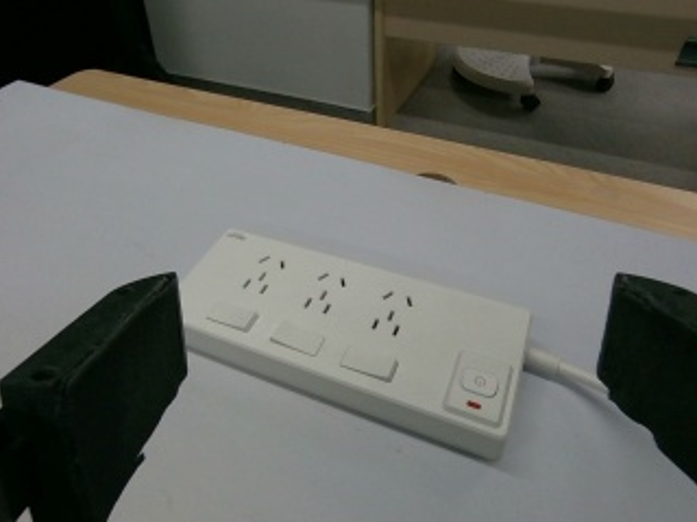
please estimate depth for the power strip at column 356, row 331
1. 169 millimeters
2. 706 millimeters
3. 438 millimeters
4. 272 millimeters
4.
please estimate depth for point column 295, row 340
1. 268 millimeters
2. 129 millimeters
1.
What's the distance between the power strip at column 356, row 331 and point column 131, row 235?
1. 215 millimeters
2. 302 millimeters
1.
